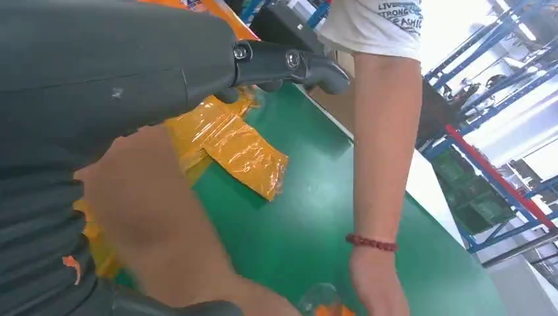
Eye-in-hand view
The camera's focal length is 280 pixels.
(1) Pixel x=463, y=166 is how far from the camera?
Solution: 233.7 centimetres
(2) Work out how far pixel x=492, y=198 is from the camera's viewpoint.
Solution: 229.3 centimetres
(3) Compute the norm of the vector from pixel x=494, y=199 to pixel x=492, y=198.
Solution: 1.8 centimetres
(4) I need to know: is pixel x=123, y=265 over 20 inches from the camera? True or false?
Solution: false
